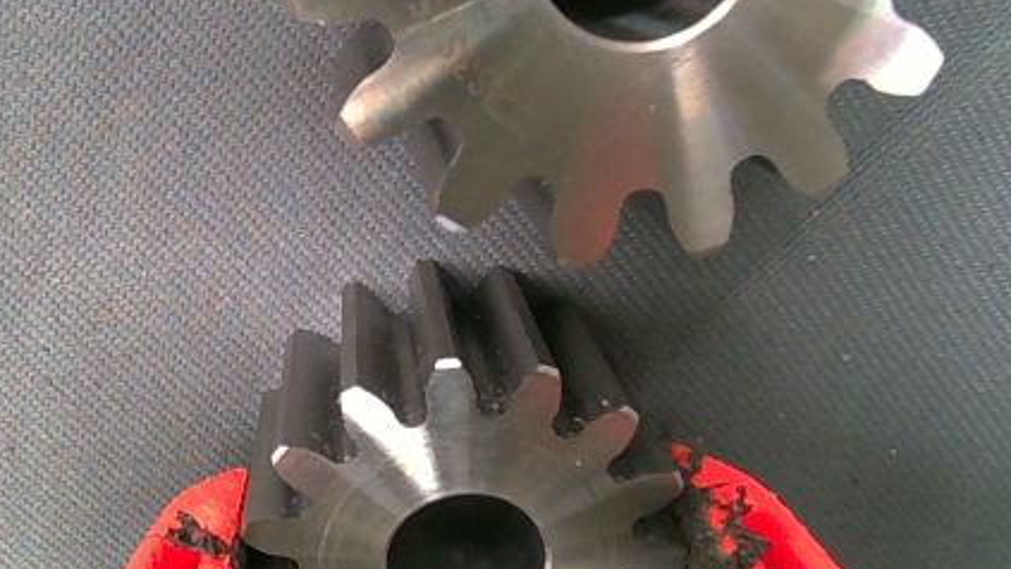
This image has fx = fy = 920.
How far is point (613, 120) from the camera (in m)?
0.07
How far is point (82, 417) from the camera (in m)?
0.10
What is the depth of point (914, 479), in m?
0.11
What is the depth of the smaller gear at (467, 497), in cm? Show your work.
Physical span ≈ 3.8 cm
Endpoints: (249, 497), (672, 497)
Apparent span = 672 - 249 = 423 px
Distance = focal length × physical span / apparent span = 920 × 3.8 / 423 = 8.3 cm
